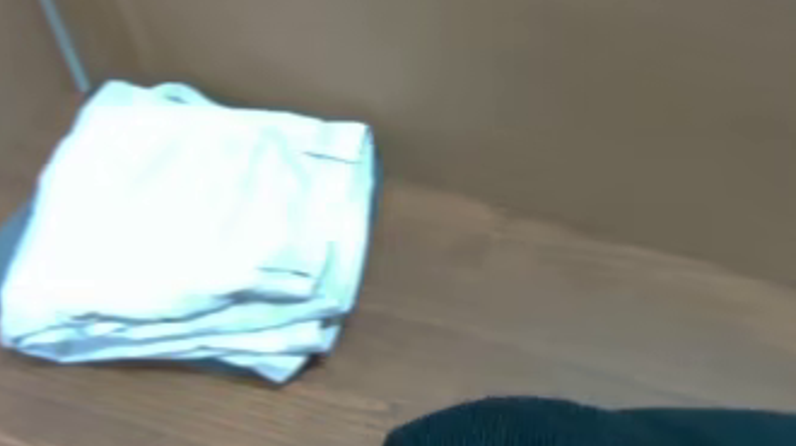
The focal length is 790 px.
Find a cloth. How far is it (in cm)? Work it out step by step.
Position in the image: (194, 247)
Endpoints: (35, 205), (360, 274)
Apparent size = sqrt((360 - 35)^2 + (274 - 205)^2) = 332 px
Real size ≈ 27.8 cm
Distance = focal length * real size / apparent size = 790 * 27.8 / 332 = 66.2 cm
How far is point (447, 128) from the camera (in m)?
0.757
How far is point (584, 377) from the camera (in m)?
0.699
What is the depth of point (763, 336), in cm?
74.8
